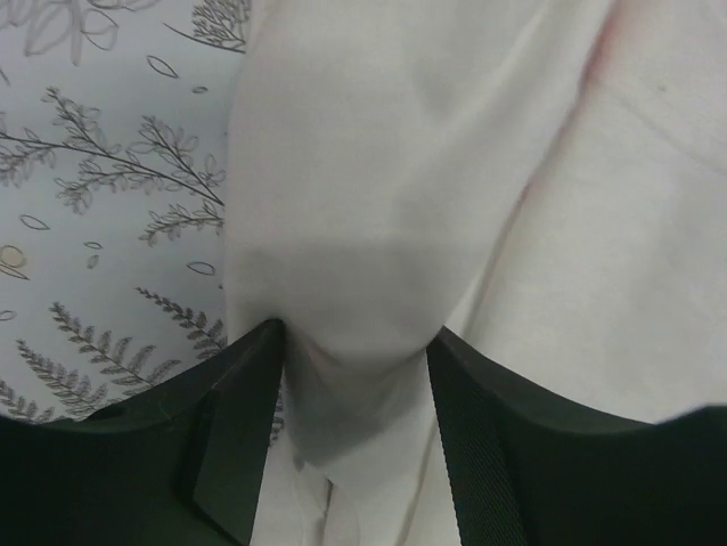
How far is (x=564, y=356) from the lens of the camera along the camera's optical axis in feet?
0.546

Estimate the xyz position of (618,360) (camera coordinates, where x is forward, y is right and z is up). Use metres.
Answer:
(0.169, 0.097, -0.033)

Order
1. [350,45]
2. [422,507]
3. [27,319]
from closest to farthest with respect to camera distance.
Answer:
[350,45], [27,319], [422,507]

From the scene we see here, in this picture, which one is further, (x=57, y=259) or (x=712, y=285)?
(x=712, y=285)

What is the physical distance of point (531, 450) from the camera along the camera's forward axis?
0.201 ft

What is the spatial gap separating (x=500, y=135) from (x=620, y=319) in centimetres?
8.4

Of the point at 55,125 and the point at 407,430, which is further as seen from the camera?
the point at 407,430

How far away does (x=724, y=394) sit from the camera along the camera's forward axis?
17.9 cm

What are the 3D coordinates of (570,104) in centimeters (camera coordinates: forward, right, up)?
(13.5, 6.2, 5.1)

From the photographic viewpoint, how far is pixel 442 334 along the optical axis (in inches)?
5.15

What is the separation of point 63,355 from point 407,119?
0.137 metres

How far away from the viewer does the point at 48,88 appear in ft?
0.401

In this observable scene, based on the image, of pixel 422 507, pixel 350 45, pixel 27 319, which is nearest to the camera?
pixel 350 45

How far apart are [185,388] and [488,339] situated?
0.109 m

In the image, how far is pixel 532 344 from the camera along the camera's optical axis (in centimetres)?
16.3

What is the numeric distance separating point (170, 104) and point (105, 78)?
0.060 ft

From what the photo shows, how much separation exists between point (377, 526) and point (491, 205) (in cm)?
13.3

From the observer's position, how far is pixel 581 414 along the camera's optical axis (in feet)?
0.243

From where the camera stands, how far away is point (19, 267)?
13.8 centimetres

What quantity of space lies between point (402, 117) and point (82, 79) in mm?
91

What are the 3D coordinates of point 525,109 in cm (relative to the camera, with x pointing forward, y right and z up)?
(13.3, 4.8, 4.8)

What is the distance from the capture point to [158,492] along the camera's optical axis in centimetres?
6.1
